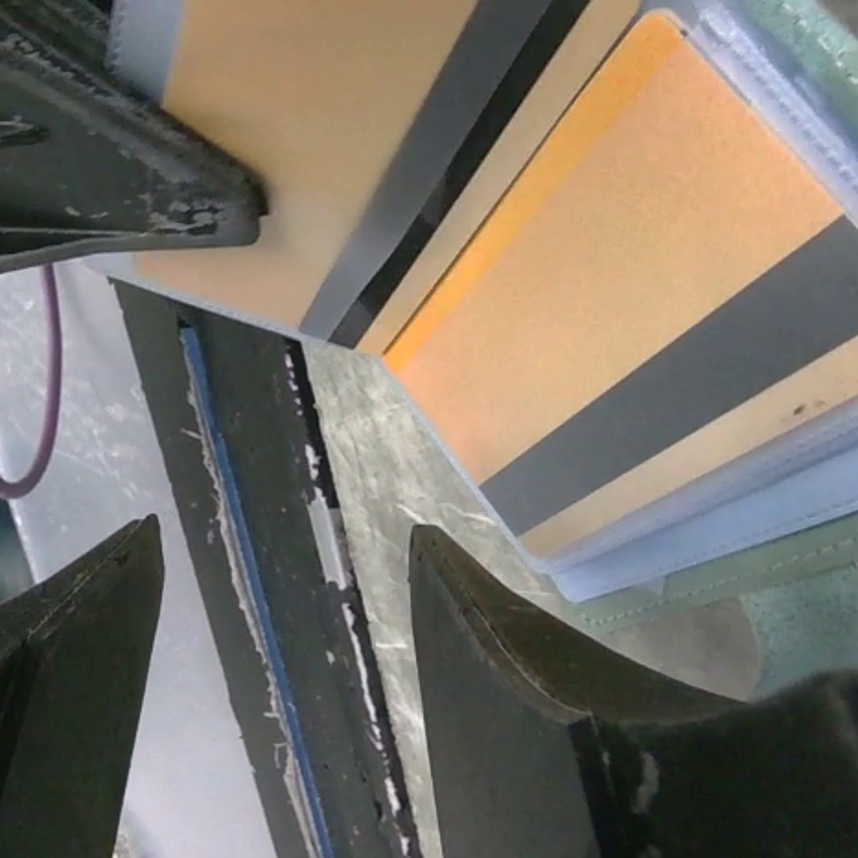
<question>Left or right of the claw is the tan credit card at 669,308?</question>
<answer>right</answer>
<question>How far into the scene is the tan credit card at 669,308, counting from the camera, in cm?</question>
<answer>12.0 cm</answer>
